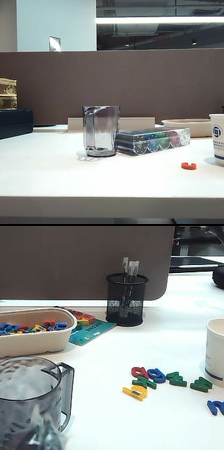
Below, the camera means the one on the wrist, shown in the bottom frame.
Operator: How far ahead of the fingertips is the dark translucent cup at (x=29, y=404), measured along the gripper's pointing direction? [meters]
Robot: 0.113
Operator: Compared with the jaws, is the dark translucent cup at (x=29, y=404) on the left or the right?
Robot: left
